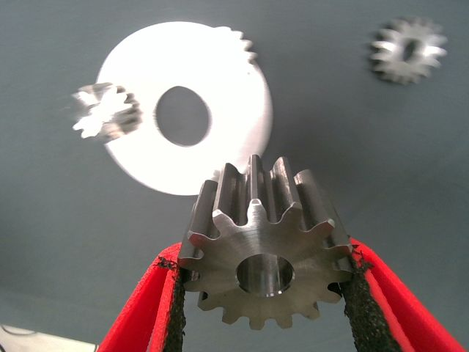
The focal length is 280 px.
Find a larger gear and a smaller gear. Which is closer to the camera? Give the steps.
Larger gear: pixel (266, 248), depth ≈ 7.5 cm
Smaller gear: pixel (409, 50), depth ≈ 20.7 cm
Compare the depths: 7.5 < 20.7
Answer: larger gear
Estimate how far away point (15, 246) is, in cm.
28.1
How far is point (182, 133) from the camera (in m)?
0.234
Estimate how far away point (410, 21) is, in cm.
20.2
